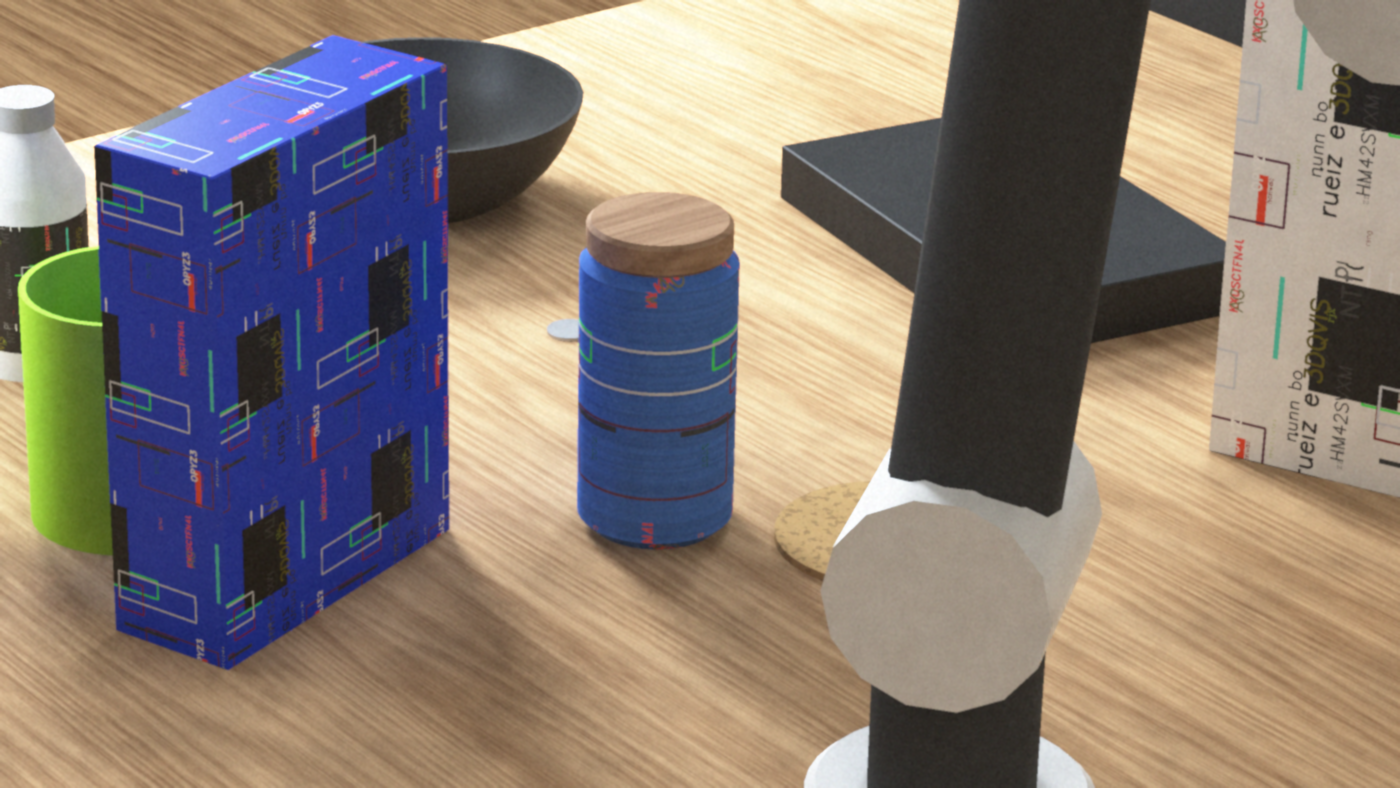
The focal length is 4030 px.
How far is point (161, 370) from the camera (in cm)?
164.1
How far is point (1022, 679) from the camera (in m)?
1.46
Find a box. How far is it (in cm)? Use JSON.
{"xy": [275, 344], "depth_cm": 165.2}
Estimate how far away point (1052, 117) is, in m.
1.39
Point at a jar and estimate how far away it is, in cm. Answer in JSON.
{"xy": [657, 370], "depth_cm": 174.6}
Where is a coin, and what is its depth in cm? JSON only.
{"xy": [564, 330], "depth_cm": 199.6}
